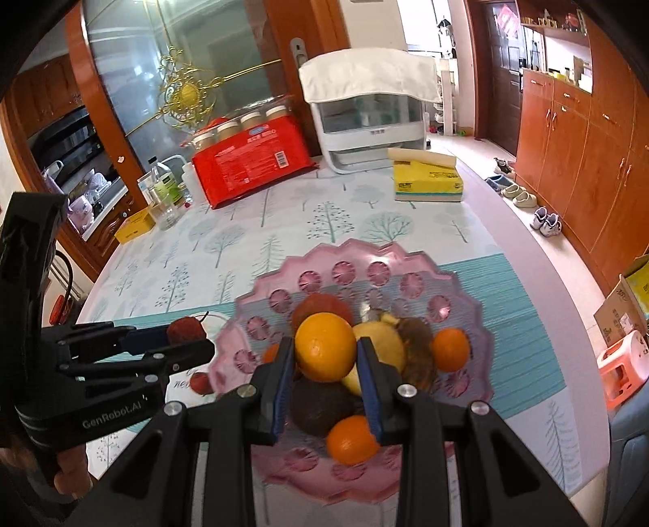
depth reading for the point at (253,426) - 6 centimeters.
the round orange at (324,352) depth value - 11 centimeters.
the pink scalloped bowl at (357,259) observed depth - 30 centimeters.
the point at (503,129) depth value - 192 centimeters.
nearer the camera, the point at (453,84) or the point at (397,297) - The point at (397,297).
